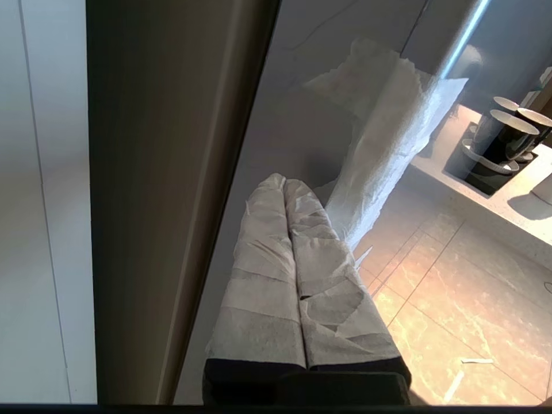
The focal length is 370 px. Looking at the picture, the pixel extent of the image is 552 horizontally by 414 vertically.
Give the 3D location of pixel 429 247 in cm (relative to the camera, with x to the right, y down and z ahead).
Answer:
(80.0, 21.4, 204.1)

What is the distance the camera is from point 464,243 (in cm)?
214.0

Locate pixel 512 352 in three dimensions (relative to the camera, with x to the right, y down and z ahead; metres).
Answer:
(0.963, 0.597, 1.605)

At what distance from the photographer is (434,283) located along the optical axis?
1833 millimetres

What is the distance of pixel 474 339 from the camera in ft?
5.28

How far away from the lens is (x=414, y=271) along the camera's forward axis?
6.130ft

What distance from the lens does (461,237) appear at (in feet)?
7.17

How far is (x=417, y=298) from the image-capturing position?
1723mm

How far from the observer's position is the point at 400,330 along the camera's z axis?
155.5 centimetres

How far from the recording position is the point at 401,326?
1572mm

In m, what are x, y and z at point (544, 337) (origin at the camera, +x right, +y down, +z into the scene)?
(1.166, 0.572, 1.716)

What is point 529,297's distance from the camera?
1.91m

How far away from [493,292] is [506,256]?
0.36m
